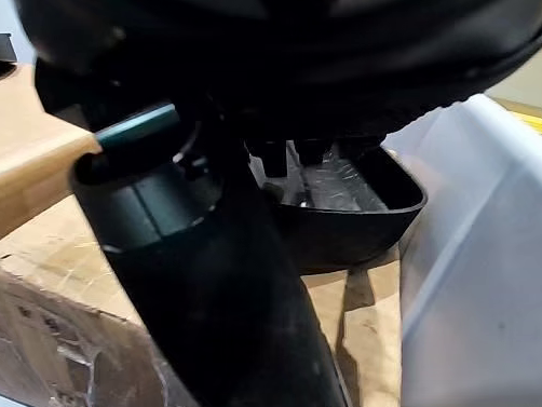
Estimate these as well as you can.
* **the surface at (200,232) depth (from camera):** 2.6 inches.
* **the surface at (175,252) camera depth:** 2.5 inches.
* **nearer of the surface at (111,215) and the surface at (528,375):** The surface at (111,215).
* **the surface at (111,215) to the surface at (175,252) dist:** 0.5 inches.
* **the surface at (487,5) distance from viewpoint:** 1.8 inches.
